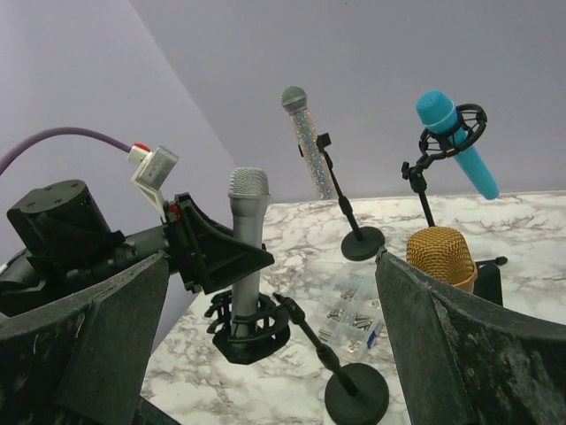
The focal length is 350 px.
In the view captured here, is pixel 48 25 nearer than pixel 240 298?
No

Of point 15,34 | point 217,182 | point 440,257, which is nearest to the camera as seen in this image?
point 440,257

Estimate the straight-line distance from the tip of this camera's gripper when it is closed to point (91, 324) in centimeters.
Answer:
7.4

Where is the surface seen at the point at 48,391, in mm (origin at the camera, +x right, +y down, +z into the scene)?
(-51, 38, 74)

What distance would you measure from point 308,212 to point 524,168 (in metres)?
0.580

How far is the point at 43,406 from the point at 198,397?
0.759 m

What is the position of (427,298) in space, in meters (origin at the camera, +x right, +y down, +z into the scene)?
(0.040, 0.023, 0.096)

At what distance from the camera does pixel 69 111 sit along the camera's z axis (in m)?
0.823

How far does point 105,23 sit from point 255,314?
89.8 cm

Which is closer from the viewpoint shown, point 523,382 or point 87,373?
point 523,382

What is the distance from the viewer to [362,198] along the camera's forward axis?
1.027 metres

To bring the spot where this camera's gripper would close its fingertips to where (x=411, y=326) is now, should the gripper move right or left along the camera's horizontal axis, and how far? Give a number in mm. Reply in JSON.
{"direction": "right", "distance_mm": 46}

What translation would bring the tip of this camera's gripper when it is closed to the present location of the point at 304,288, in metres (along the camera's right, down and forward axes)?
(0.053, 0.159, 0.695)

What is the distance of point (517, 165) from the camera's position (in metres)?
0.744

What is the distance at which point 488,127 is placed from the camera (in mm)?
722

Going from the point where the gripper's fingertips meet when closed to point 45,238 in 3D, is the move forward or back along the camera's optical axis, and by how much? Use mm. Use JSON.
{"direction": "forward", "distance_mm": 160}

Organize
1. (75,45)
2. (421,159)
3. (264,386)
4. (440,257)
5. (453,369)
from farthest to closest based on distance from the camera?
(75,45) → (264,386) → (421,159) → (440,257) → (453,369)

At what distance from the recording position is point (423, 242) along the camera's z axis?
0.246 m

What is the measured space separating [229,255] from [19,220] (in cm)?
19.4

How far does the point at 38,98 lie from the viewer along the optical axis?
0.776 meters

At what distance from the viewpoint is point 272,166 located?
114.0 cm

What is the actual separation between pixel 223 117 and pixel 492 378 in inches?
43.33

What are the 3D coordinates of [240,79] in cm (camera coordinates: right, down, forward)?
(-12.2, -37.1, 95.3)

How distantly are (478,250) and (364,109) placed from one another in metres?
0.404

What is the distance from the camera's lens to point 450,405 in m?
0.084

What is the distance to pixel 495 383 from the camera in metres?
0.066

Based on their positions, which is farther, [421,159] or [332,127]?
[332,127]
